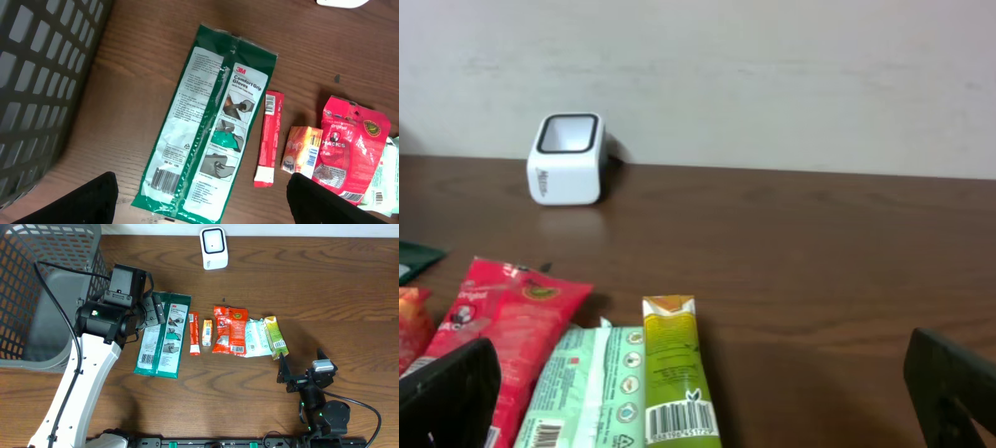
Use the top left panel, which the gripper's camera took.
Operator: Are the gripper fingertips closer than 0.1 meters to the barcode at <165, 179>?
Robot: no
